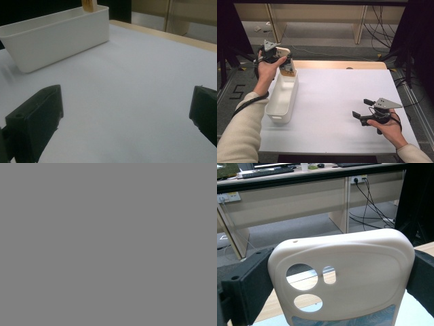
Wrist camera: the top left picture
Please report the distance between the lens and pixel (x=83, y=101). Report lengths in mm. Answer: It's roughly 266 mm from the lens.
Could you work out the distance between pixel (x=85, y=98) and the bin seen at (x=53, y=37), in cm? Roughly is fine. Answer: Just about 18 cm.
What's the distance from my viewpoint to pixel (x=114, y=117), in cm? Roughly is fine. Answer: Roughly 23 cm.
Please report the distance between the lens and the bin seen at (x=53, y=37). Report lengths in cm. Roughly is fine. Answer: The depth is 35 cm.
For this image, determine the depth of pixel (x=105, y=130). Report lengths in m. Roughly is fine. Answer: Roughly 0.21 m from the viewpoint.
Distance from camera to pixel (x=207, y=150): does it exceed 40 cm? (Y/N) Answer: N.
